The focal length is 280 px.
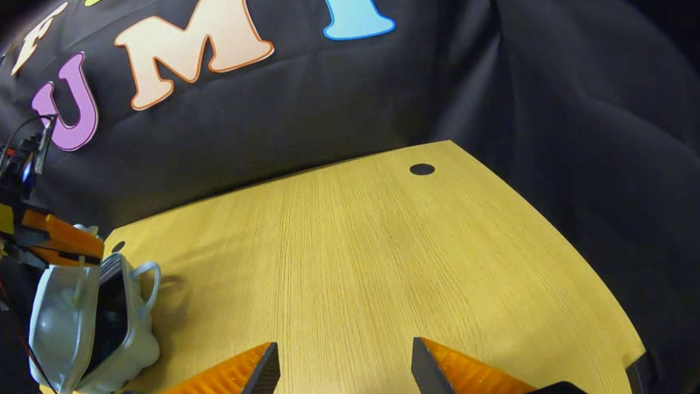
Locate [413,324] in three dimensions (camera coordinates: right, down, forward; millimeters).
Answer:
(77, 168, 284)

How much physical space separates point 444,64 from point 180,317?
0.862 m

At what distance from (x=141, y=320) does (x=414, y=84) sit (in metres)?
0.787

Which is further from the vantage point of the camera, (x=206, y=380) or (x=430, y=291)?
(x=430, y=291)

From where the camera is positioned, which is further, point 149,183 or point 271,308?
point 149,183

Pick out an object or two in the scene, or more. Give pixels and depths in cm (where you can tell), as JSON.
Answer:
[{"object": "suitcase", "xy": [87, 318]}, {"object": "table", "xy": [360, 260], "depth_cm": 40.2}]

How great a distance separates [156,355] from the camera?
0.252 meters

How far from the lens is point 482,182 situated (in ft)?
1.680

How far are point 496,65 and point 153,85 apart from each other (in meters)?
0.898

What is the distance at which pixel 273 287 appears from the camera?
1.267ft

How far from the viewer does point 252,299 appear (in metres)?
0.368

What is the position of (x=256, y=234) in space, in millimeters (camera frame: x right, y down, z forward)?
(-188, 81, 519)

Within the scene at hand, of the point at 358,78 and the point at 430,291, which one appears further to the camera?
the point at 358,78

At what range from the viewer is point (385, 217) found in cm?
48.3

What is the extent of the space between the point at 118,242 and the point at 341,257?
74.2cm

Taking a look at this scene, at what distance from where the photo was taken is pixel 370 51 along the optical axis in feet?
1.864

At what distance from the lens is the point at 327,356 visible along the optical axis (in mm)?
267

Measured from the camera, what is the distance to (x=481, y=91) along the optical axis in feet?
2.150
